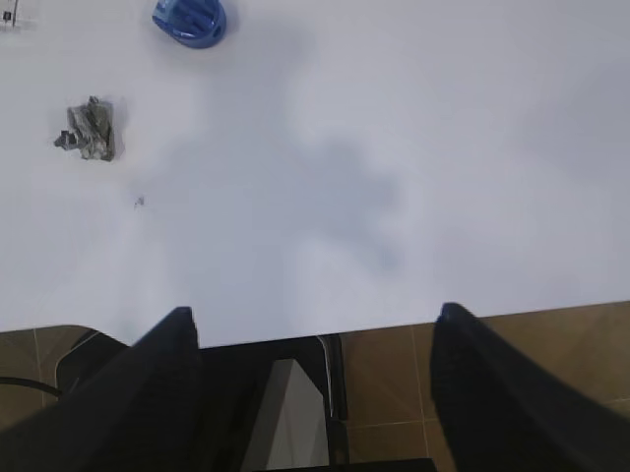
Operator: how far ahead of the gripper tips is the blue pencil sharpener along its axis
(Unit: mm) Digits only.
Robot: 216
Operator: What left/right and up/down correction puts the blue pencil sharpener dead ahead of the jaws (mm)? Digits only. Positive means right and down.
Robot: (-66, -58)
